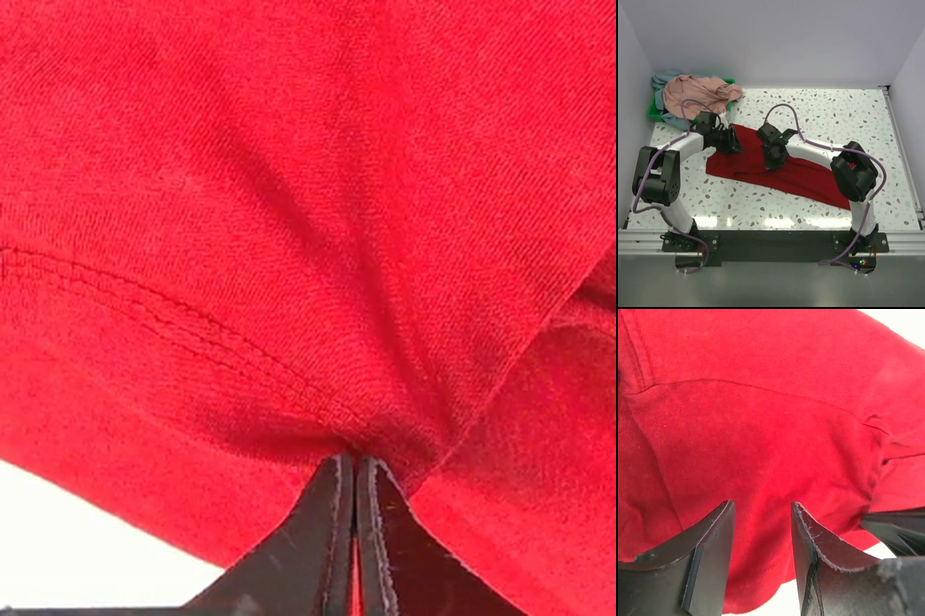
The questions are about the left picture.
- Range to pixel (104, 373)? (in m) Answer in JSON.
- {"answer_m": 0.158}
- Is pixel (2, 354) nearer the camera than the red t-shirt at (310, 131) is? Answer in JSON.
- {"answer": false}
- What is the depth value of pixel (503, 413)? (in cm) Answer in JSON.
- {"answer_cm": 15.2}
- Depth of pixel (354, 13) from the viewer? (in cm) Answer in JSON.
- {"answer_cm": 12.9}
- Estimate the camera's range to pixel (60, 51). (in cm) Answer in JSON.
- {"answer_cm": 14.3}
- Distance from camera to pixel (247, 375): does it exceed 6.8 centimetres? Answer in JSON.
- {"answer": true}
